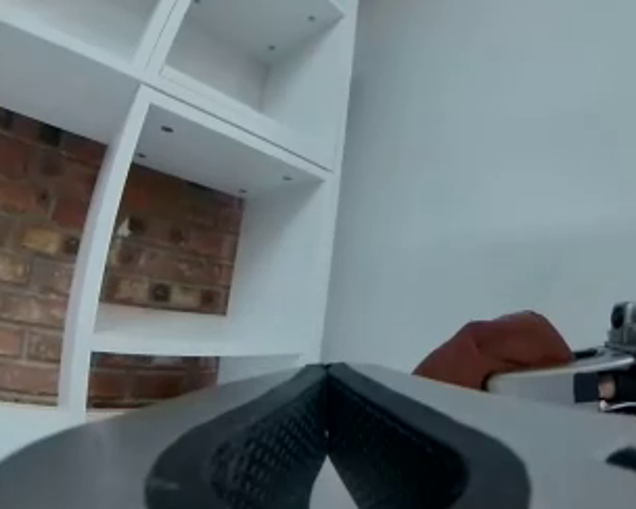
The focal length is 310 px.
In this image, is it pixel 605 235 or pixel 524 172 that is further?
pixel 524 172

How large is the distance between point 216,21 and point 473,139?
62.0 centimetres

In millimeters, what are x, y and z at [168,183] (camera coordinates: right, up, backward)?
(-298, 136, -579)

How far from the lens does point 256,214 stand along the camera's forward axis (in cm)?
56.5

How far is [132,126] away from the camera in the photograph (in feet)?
0.867

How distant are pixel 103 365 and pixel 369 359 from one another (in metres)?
0.566

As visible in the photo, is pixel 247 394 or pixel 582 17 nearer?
pixel 247 394

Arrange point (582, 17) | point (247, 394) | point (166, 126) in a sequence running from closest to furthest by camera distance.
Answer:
point (247, 394)
point (166, 126)
point (582, 17)

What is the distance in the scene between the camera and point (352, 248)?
0.847m

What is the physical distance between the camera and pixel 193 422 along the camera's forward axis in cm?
7.4

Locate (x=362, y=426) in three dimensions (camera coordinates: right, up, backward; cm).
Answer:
(1.3, -5.3, -9.2)

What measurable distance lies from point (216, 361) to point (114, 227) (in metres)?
0.343

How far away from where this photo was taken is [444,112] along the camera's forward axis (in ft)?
2.319

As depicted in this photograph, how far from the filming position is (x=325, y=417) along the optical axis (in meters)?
0.108

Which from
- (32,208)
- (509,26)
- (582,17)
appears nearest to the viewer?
(32,208)

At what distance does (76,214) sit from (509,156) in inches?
33.25

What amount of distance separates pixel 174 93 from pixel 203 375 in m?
0.552

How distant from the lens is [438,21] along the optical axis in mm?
749

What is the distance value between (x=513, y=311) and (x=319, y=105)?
522 mm

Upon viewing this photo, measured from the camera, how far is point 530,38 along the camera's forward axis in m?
0.557

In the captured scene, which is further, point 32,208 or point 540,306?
point 540,306

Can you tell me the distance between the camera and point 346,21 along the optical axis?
492mm

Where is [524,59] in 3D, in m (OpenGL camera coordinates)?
(0.485, 0.439, -0.570)
